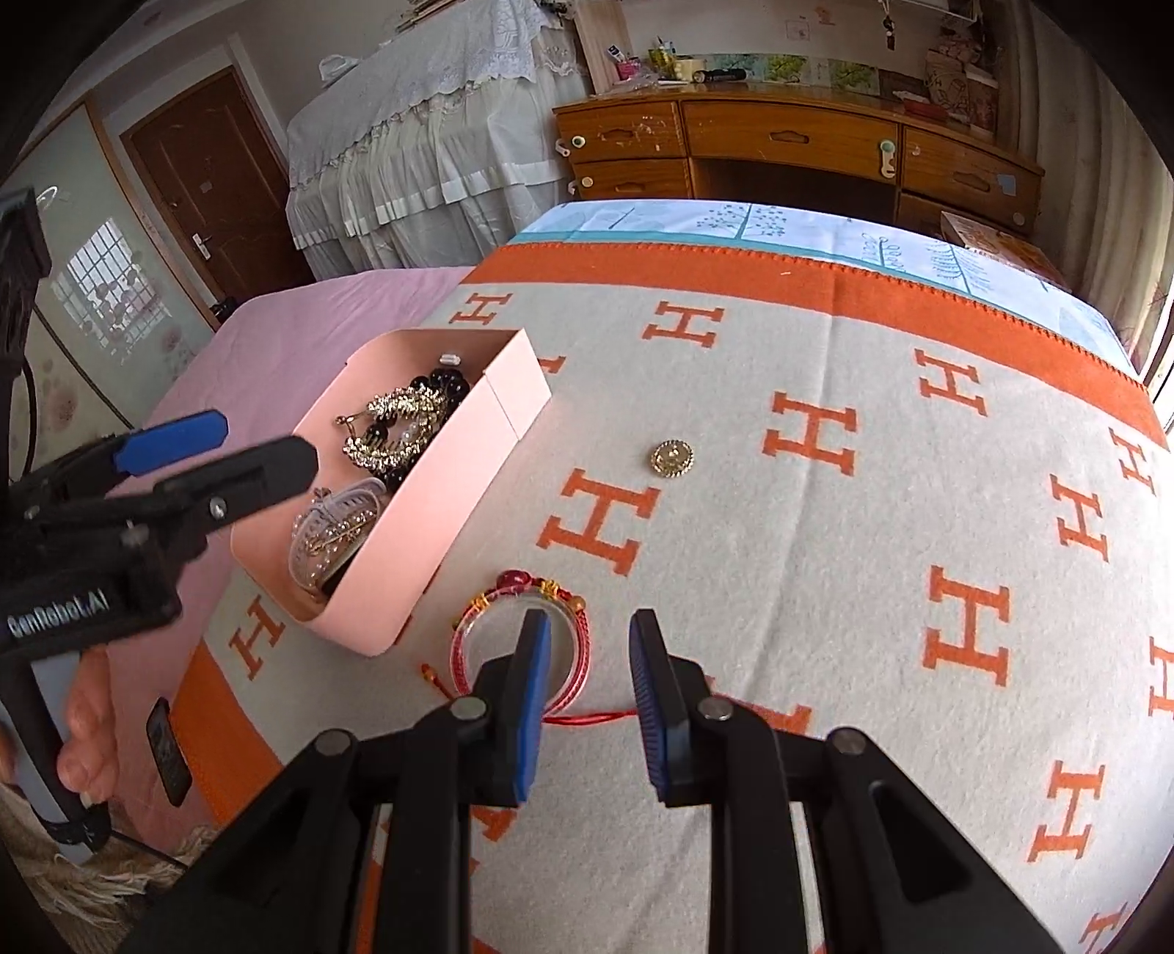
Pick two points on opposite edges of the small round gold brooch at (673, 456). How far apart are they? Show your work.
Real size ≈ 2.2 cm
Edge pixels: (655, 474), (687, 443)
Apparent size = √((687 − 655)² + (474 − 443)²) = 45 px
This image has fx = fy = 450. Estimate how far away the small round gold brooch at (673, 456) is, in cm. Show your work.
Depth = focal length × real size ÷ apparent size = 450 × 2.2 ÷ 45 = 22.0 cm
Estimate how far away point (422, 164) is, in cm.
101.1
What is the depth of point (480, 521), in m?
0.217
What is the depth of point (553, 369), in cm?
26.8
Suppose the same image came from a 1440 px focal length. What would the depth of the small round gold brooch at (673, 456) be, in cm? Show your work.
Depth = focal length × real size ÷ apparent size = 1440 × 2.2 ÷ 45 = 70.4 cm
